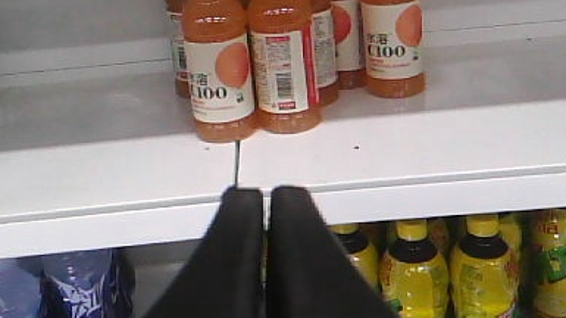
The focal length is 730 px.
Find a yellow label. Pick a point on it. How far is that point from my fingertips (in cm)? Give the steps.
Where the fingertips would meet: at (265, 240), depth ≈ 12.0 cm
Yellow label: at (481, 280), depth ≈ 70.7 cm
Forward = object depth − fingertip depth = 70.7 − 12.0 = 58.7 cm
Right of the fingertips ≈ 20.9 cm
Down from the fingertips ≈ 18.4 cm
Total distance = √(forward² + right² + down²) = √(58.7² + 20.9² + 18.4²) = 65.0 cm
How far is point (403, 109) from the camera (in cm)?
74.7
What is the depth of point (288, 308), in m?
0.08
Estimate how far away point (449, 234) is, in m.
0.74
